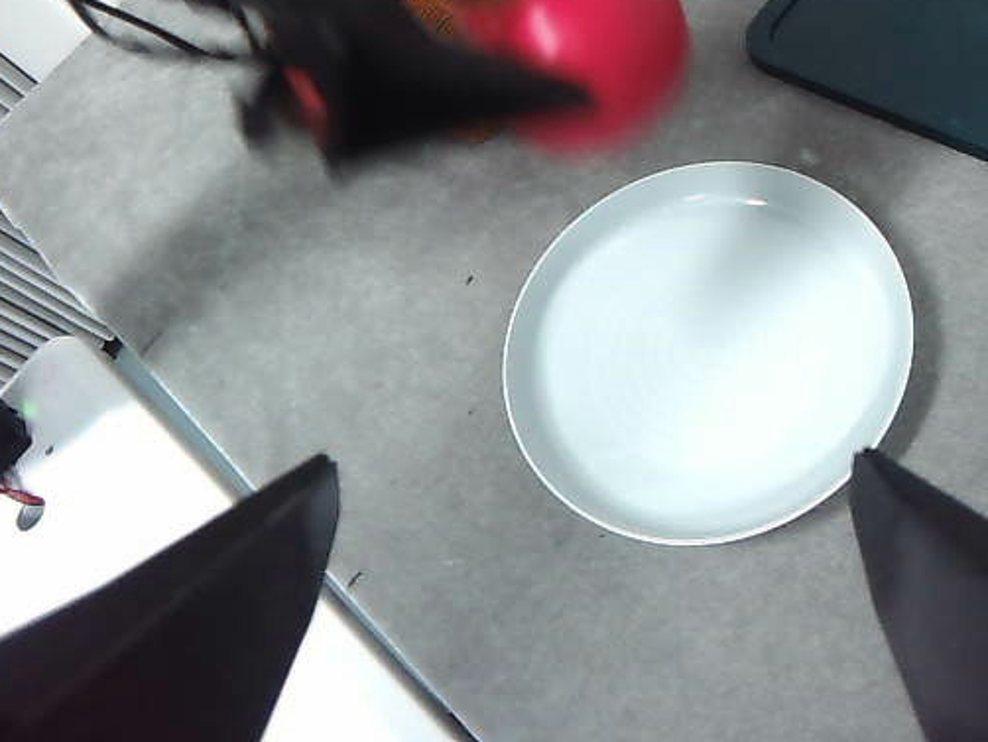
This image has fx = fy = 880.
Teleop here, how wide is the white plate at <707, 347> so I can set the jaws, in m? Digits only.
0.182
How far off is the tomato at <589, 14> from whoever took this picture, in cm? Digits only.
26.8
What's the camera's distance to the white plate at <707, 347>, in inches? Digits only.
15.9
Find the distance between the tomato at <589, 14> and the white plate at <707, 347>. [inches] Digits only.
7.3
